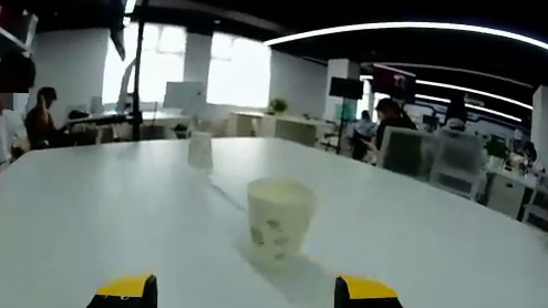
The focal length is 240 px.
Prompt: Give your best guess for how wide the white paper cup located at 268,207 is.
Response: 5.9 centimetres

Prompt: The white paper cup located at 268,207 — depth?
Response: 20.2 centimetres

